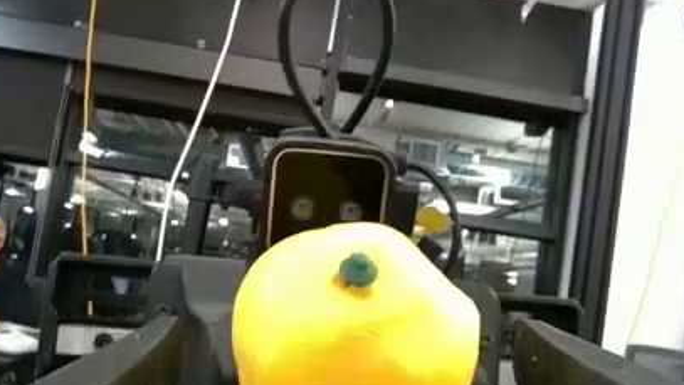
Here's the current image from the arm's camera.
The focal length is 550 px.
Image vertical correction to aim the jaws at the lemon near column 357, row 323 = up
